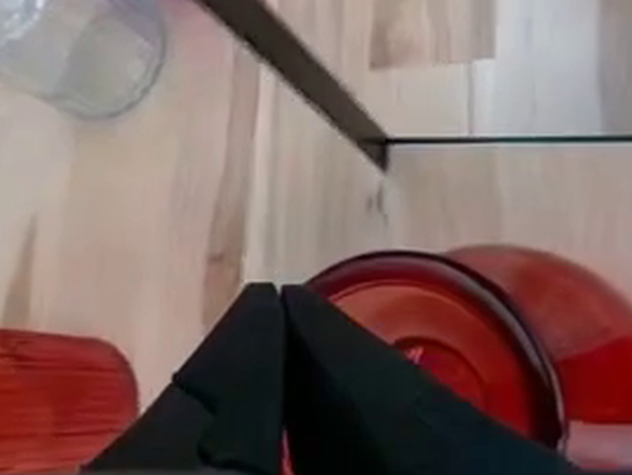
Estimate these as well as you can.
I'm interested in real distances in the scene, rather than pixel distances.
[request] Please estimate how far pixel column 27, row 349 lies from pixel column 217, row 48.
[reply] 5.5 inches
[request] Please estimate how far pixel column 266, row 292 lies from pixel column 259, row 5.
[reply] 2.6 inches
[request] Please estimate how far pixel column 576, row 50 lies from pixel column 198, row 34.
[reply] 5.8 inches
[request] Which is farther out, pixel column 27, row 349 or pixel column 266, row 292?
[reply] pixel column 27, row 349
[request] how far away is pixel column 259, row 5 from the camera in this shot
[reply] 5.7 inches
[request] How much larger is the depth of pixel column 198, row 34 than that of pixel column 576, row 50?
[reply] 2.3 inches
